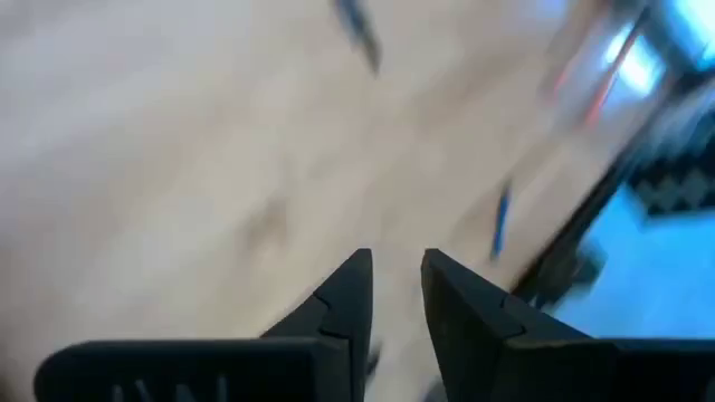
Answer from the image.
More than 66 centimetres between the camera and the spot at pixel (x=255, y=159)?
no

please estimate depth for the spot at pixel (x=664, y=96)
Give it in centimetres. Roughly is fine.
54 centimetres

Which of these two is further from the camera: the spot at pixel (x=577, y=360), the spot at pixel (x=194, y=318)?
the spot at pixel (x=194, y=318)

How far does the camera sit from the spot at pixel (x=295, y=117), in centimetres? Roughly is fine.
35 centimetres

Who is nearer to the camera, the spot at pixel (x=313, y=305) or the spot at pixel (x=120, y=117)?
the spot at pixel (x=313, y=305)

